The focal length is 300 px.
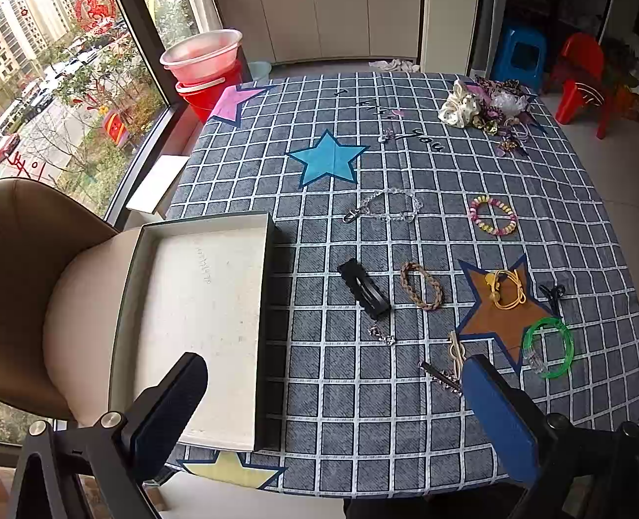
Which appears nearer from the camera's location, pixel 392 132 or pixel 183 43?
pixel 392 132

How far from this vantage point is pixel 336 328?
34.4 cm

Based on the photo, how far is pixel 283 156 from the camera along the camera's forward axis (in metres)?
0.488

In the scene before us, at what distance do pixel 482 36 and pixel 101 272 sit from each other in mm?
1954

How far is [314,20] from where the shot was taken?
134.1 cm

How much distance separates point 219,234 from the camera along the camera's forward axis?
1.381 ft

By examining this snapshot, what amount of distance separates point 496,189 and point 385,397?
1.138 ft

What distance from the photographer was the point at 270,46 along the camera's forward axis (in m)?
1.508

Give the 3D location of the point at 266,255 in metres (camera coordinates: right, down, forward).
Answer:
(-0.065, -0.005, 0.365)

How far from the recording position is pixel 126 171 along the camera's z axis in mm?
1144

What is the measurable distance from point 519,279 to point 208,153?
21.74 inches

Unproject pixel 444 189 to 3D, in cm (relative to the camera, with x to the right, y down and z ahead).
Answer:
(18.4, -10.6, 41.6)

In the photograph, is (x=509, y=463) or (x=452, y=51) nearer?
(x=509, y=463)

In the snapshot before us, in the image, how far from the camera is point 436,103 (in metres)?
0.519

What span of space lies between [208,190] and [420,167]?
34.3cm

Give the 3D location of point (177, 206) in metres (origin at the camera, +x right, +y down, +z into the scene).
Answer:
(-0.238, -0.089, 0.466)

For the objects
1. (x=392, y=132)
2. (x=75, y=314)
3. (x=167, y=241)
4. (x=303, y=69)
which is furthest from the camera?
(x=303, y=69)

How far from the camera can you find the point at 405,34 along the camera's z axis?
136.8 centimetres

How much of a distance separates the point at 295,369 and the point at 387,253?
181 millimetres

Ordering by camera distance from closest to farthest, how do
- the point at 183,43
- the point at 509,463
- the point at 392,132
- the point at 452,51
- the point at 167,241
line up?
the point at 509,463
the point at 167,241
the point at 392,132
the point at 183,43
the point at 452,51

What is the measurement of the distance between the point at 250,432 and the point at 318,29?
1.889 metres

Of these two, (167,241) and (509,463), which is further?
(167,241)

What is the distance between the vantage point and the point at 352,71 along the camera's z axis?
61.34 inches
